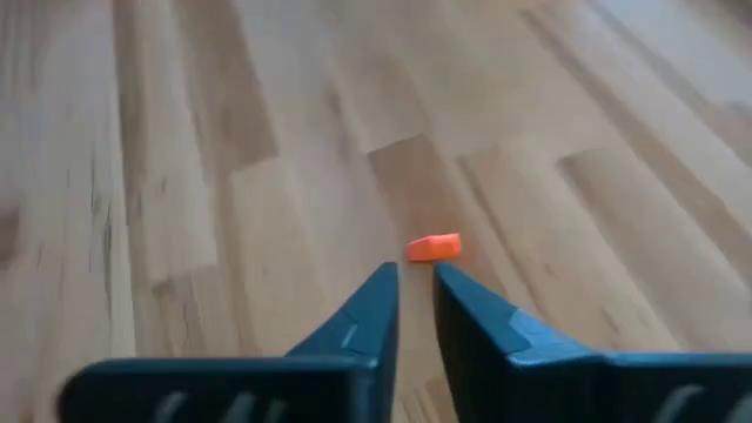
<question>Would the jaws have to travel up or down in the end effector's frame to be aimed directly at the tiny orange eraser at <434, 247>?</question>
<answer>You'd move down.</answer>
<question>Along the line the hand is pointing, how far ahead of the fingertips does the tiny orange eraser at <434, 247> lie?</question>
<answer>Approximately 0.068 m.</answer>
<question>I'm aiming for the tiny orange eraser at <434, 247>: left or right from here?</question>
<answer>Easy: right.</answer>
